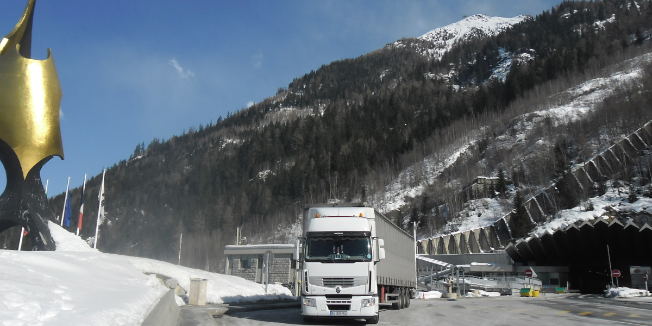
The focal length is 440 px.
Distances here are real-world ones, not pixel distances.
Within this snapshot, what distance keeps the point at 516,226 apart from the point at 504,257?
40.4ft

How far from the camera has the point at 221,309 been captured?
16.1 metres

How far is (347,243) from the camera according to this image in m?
12.7

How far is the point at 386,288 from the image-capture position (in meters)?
15.3

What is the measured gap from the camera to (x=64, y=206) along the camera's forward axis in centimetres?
3516

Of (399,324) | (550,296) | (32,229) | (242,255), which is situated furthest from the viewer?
(242,255)

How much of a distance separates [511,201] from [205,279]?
225 ft

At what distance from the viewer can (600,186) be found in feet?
227

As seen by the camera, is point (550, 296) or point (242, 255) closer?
point (550, 296)

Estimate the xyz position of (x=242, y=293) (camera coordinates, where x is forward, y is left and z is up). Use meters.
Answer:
(22.41, 4.25, -6.61)

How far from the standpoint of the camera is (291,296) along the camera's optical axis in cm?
2769

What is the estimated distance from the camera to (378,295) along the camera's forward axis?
1427cm

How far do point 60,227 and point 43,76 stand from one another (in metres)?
8.56

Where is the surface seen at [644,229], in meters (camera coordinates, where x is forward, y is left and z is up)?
(40.22, -28.90, -6.05)

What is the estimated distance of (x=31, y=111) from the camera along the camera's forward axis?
23.2 metres

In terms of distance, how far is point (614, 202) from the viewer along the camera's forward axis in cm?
6247

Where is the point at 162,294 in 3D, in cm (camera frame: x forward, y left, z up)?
(1402, 519, -417)

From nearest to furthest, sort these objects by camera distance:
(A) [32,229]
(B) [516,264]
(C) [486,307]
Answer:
(C) [486,307]
(A) [32,229]
(B) [516,264]

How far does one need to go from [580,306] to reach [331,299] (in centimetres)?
1599

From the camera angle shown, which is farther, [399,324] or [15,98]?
[15,98]

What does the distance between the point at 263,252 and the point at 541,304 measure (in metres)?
24.7

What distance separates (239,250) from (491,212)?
160ft

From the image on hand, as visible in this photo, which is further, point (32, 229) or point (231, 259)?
point (231, 259)
